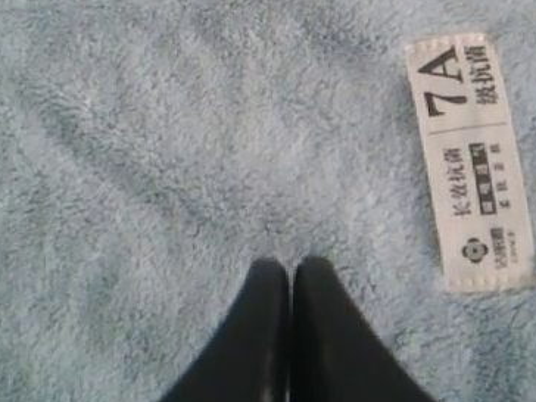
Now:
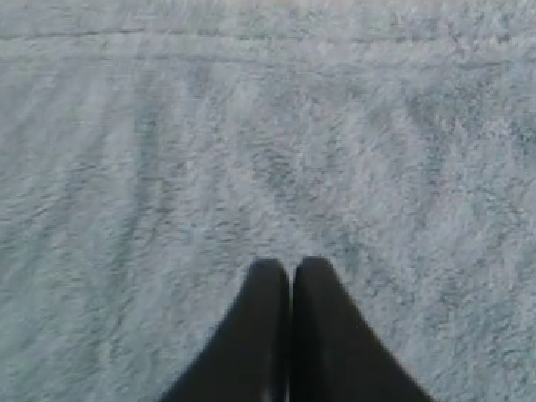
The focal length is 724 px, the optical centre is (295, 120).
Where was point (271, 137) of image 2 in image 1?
[54, 89]
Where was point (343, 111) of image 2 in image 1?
[126, 43]
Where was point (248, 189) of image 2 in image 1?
[40, 150]
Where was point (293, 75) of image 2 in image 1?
[66, 14]
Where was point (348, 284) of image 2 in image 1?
[166, 234]
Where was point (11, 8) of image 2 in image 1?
out of view
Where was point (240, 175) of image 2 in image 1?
[30, 137]
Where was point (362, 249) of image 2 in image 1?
[172, 192]
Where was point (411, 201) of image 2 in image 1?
[215, 129]
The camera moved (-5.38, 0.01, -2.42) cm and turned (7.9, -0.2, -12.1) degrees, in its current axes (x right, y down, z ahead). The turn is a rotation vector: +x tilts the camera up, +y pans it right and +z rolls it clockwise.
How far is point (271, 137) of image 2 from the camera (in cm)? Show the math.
Same point in image 1: (54, 89)
Lens distortion: small
Corrected for the turn = (54, 89) rotated by (-7.9, 0.2, 12.1) degrees = (58, 139)
Shift in x = 58 - 271 = -213 px
Pixels from centre = 58 - 295 = -237 px
Depth = (focal length * move right - pixels from centre * move ahead) / shift = (724 * (-5.38) - (-237) * (-2.42)) / (-213) = (-3895.12 - 573.54) / (-213) = -4468.66 / (-213) = 21.0 cm
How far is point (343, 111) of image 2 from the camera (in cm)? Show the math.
Same point in image 1: (126, 43)
Lens distortion: small
Corrected for the turn = (126, 43) rotated by (-7.9, 0.2, 12.1) degrees = (139, 109)
Shift in x = 139 - 343 = -204 px
Pixels from centre = 139 - 295 = -156 px
Depth = (focal length * move right - pixels from centre * move ahead) / shift = (724 * (-5.38) - (-156) * (-2.42)) / (-204) = (-3895.12 - 377.52) / (-204) = -4272.64 / (-204) = 20.9 cm
